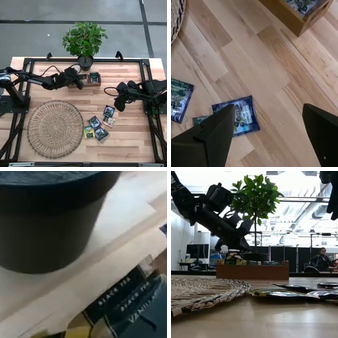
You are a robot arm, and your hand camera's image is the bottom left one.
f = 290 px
Weighing the spot at pixel (118, 310) against the spot at pixel (97, 237) for camera distance, the nearer is the spot at pixel (118, 310).
The z-distance from the camera to the spot at pixel (39, 218) is 16.3 cm.
The estimated distance from the spot at pixel (85, 335) to the spot at pixel (101, 318) is 1.3 cm.
The camera is separated from the spot at pixel (85, 335) by 14.0 cm.
Comparing the spot at pixel (77, 283) and the spot at pixel (101, 318), the more distant object is the spot at pixel (77, 283).
